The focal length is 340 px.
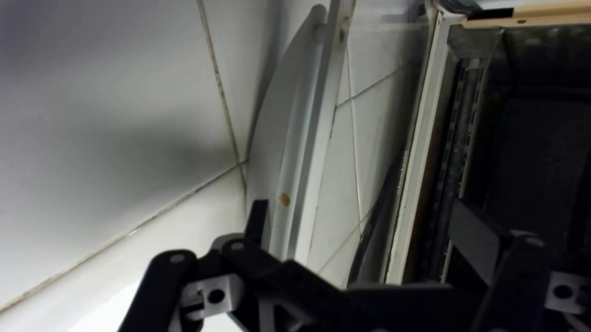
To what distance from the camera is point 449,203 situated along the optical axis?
37.2 cm

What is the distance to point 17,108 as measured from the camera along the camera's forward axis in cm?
9.5

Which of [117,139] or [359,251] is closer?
[117,139]

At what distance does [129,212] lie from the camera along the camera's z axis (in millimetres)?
127

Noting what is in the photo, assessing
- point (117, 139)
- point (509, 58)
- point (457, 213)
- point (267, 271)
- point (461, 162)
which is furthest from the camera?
point (461, 162)

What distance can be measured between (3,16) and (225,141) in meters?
0.09

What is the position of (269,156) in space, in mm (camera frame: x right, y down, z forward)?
(-14, -6, 164)

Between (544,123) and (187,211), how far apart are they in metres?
0.45

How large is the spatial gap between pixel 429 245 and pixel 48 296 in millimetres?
357

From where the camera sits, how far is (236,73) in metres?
0.15

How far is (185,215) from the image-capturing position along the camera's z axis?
0.15 meters

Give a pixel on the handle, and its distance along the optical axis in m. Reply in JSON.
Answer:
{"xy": [300, 175], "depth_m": 0.153}

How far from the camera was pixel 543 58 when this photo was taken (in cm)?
31.2

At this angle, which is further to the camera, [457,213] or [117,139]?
[457,213]

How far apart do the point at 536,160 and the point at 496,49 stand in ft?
0.63

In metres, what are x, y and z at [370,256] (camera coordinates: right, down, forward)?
(0.066, 0.079, 0.306)

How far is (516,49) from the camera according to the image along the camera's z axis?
0.30m

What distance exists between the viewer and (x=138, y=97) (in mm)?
121
